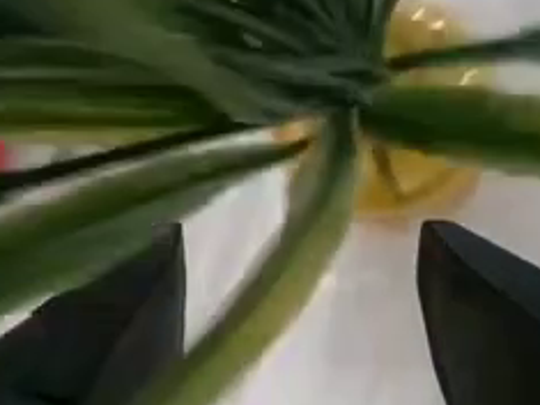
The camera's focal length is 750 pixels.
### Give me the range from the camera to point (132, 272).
Roughly 8.9 cm.

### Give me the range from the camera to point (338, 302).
Roughly 29.8 cm.

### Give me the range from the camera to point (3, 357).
Roughly 6.8 cm.

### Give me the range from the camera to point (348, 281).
Roughly 29.8 cm.

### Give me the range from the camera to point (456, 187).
Roughly 29.2 cm.

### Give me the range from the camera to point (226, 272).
Roughly 31.2 cm.

